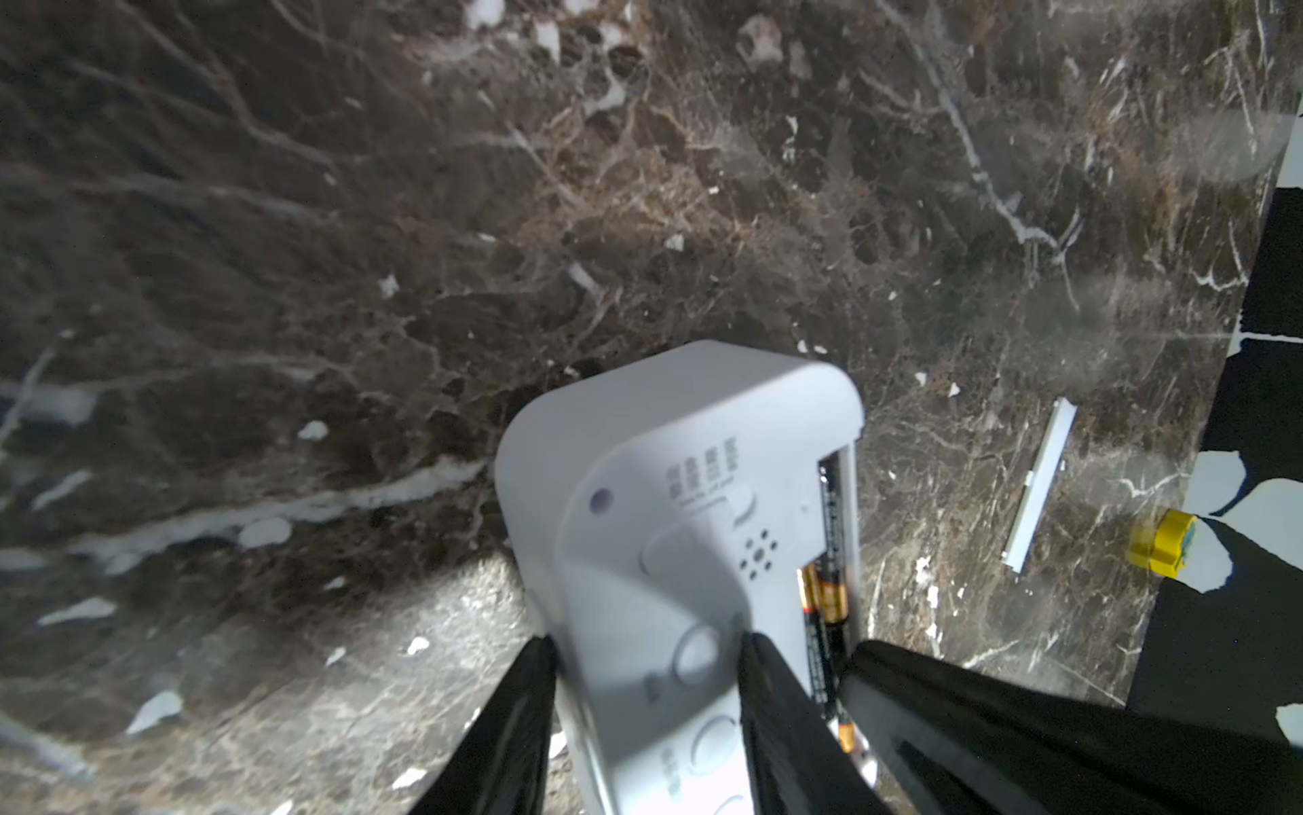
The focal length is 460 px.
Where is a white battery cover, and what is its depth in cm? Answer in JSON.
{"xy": [1041, 485], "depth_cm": 26.6}
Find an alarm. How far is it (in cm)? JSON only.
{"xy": [669, 460], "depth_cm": 7.8}
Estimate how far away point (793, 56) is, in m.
0.134
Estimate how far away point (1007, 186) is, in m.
0.201
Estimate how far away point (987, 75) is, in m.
0.181
